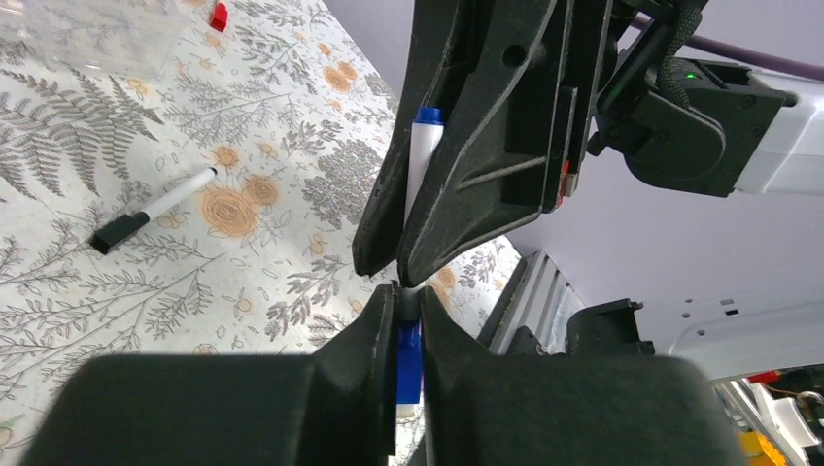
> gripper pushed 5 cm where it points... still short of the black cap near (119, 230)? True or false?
true
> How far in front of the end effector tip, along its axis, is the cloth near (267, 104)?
28.7 cm
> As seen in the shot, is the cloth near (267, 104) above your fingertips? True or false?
true
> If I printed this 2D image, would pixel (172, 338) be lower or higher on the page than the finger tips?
lower
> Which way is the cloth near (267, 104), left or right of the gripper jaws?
left
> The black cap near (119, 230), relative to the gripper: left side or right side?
left
